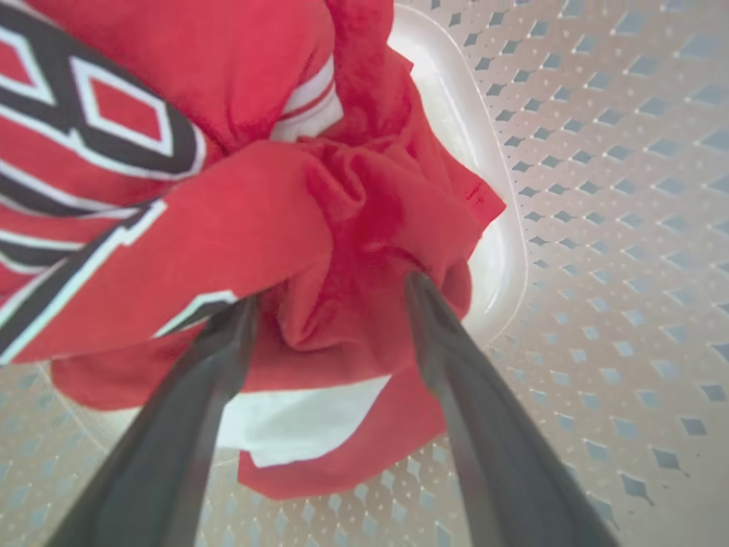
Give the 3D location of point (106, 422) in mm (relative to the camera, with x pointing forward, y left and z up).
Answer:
(183, 131, -76)

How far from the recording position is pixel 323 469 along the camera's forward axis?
0.155 m

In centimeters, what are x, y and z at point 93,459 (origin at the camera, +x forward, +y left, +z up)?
(17.1, 13.0, -8.9)

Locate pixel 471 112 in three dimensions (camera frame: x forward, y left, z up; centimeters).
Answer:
(19.4, -5.5, 8.3)

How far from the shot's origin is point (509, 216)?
0.210 metres

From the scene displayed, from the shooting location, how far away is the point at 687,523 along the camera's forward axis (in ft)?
0.367

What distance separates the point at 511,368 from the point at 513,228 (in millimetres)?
75

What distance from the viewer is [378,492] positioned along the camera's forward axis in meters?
0.161

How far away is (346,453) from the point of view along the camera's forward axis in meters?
0.152

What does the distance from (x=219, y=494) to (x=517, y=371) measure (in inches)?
6.22

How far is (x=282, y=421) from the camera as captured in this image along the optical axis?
0.134 m

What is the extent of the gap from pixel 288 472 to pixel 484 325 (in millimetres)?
129

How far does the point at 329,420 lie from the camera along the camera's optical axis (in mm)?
140

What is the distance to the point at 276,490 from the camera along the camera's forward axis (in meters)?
0.158

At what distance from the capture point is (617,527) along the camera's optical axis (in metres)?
0.120
